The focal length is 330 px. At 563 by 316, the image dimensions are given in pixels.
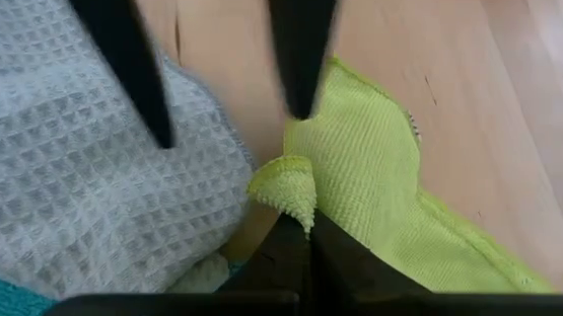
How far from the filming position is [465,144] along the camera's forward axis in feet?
0.749

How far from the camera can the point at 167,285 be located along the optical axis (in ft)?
0.411

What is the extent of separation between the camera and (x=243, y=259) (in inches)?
6.70

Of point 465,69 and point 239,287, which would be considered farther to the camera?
point 465,69

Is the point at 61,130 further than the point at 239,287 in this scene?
Yes

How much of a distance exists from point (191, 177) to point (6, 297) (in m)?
0.092

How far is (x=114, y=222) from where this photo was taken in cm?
12.8

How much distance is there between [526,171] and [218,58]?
8.94 inches

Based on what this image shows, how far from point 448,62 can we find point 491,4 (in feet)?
0.250

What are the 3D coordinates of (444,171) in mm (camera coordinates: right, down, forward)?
(108, 9, 219)

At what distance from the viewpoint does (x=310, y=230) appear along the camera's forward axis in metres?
0.089

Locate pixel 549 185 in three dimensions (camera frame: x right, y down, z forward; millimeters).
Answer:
(192, 20, 237)

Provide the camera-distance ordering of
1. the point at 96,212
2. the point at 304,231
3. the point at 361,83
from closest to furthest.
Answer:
the point at 304,231 → the point at 96,212 → the point at 361,83

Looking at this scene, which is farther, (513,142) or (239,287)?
(513,142)

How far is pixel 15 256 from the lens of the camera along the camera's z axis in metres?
0.119

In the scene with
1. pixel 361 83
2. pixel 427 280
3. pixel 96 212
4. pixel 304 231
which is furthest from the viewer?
pixel 361 83

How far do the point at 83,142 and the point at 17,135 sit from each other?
23 millimetres

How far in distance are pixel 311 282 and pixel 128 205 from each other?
0.281 feet

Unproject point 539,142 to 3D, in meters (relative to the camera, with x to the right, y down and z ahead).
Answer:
(0.190, -0.011, 0.245)

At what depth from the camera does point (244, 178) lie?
0.526 ft

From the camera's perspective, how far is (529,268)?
0.694 ft

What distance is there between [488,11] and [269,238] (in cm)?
28.5

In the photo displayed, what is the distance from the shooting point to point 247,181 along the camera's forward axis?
160 mm
